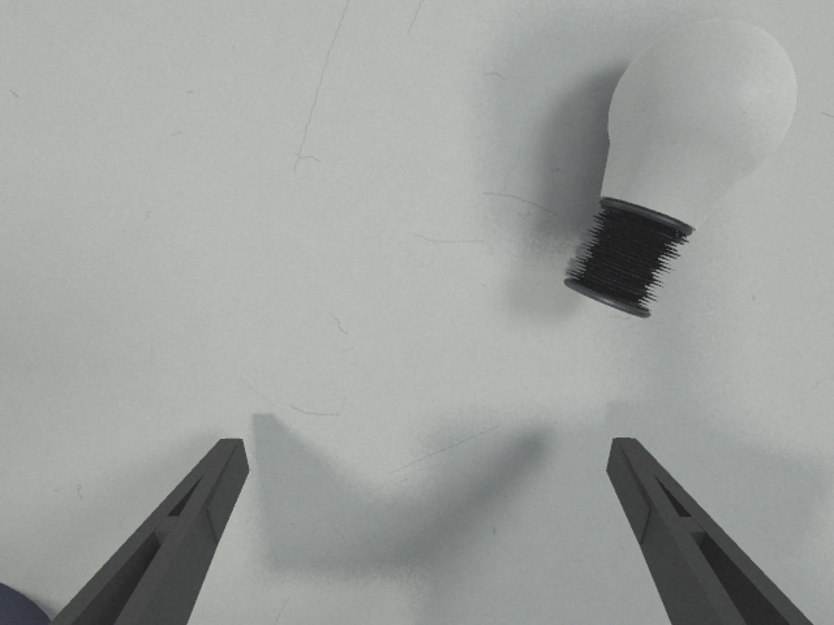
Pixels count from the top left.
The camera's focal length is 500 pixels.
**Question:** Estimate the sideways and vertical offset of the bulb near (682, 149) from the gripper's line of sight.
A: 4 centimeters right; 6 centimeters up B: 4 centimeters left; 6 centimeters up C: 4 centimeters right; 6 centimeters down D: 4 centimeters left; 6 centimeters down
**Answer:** A

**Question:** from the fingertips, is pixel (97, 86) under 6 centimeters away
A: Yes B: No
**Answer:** B

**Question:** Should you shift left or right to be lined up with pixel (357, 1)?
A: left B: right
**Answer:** A

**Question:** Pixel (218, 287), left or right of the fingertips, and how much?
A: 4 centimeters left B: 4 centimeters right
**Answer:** A

